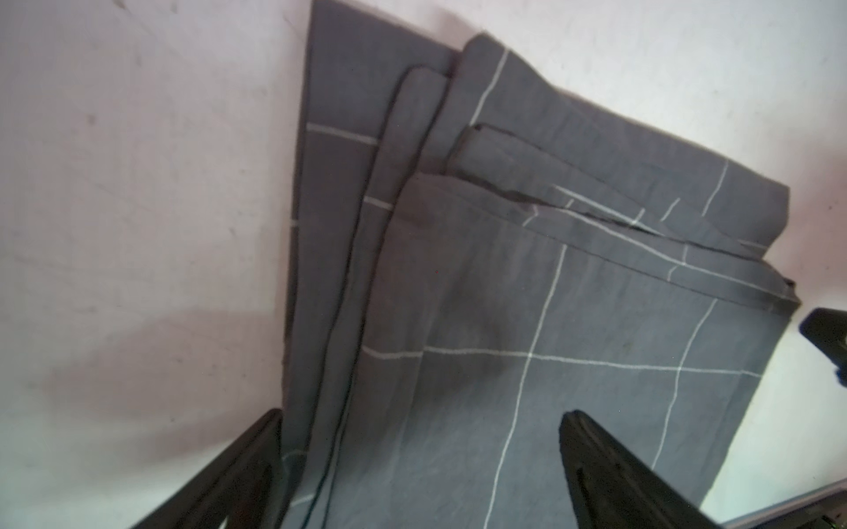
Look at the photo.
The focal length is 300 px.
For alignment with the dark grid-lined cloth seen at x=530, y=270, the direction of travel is right.
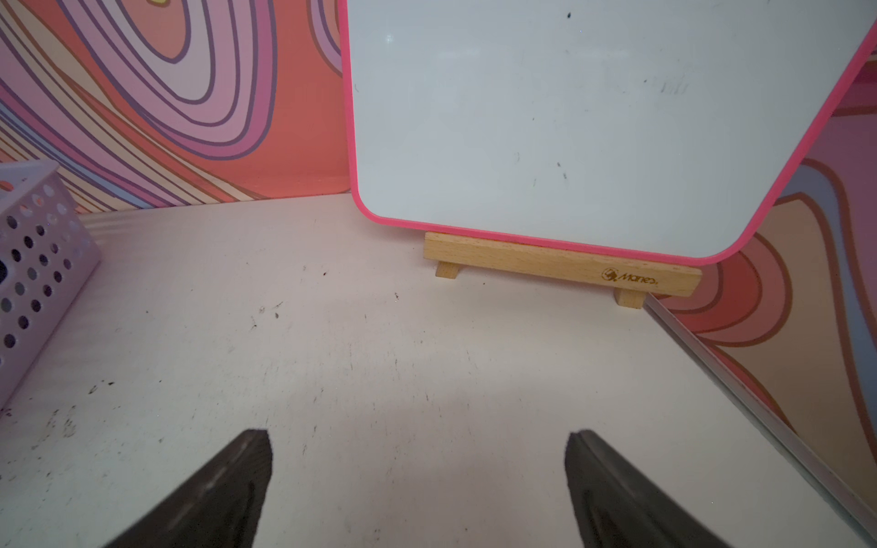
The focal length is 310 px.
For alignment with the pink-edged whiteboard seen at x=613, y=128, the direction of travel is right.
